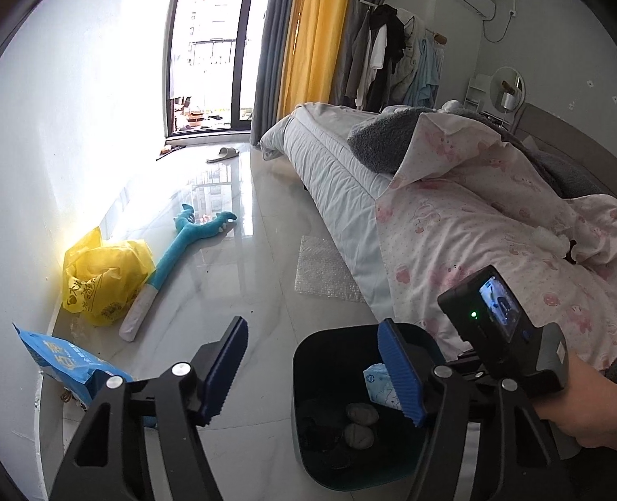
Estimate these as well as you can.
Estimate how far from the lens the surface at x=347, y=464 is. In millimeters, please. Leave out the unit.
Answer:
355
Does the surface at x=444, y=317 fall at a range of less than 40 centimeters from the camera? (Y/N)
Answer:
Y
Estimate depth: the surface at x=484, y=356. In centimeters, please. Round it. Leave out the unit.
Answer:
13
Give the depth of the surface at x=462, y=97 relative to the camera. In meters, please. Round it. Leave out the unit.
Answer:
1.96
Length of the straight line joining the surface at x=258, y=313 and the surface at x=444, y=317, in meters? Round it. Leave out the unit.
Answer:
0.50
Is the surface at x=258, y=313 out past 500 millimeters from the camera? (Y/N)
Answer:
Y
